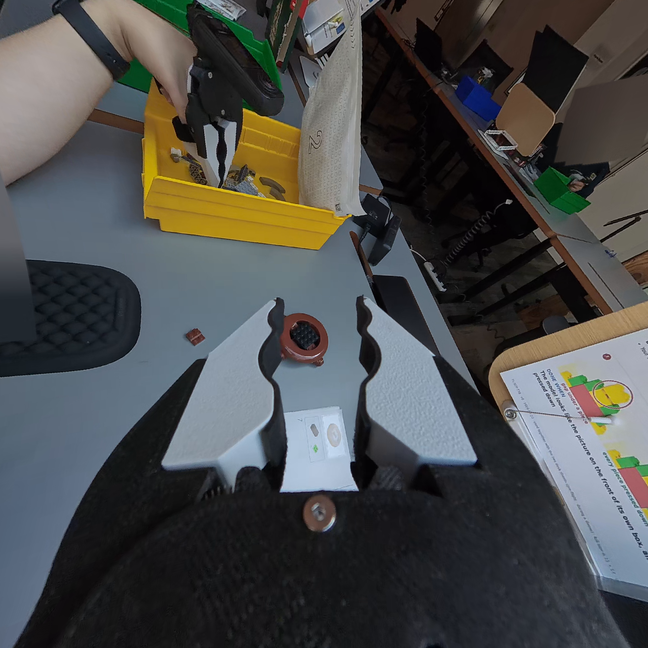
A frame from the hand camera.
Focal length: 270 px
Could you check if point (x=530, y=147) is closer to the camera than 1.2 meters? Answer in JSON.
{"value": false}
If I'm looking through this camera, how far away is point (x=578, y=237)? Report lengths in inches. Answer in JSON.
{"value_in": 58.9}
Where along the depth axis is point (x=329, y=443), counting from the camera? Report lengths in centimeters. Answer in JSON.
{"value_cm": 36.2}
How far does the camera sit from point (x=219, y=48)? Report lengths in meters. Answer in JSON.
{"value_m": 0.294}
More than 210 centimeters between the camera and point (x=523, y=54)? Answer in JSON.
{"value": true}
